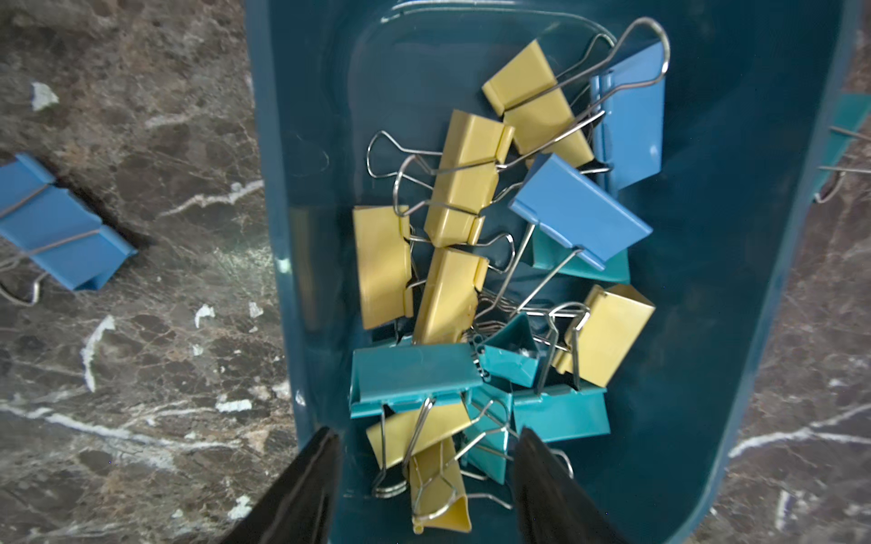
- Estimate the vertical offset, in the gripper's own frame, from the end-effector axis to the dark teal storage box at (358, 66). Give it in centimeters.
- You'd move 10.2 centimeters up.
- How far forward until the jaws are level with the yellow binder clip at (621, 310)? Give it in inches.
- I'd say 2.2 inches.
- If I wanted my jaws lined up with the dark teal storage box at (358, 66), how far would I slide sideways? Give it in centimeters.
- That's 2.8 centimeters left.
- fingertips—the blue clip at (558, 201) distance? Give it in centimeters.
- It's 10.1 centimeters.
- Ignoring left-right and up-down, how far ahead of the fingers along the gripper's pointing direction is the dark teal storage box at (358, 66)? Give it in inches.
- Something like 3.5 inches.
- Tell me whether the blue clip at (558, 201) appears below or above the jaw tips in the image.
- In the image, the blue clip at (558, 201) is above the jaw tips.
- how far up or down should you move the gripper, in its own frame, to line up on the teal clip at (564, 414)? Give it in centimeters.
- The gripper should go 5.0 centimeters down.
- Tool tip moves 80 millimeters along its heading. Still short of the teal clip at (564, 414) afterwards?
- No.
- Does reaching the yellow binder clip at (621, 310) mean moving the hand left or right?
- It's right for the yellow binder clip at (621, 310).
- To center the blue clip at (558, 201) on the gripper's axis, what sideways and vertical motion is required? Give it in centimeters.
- Shift 5.6 centimeters right and 5.5 centimeters up.
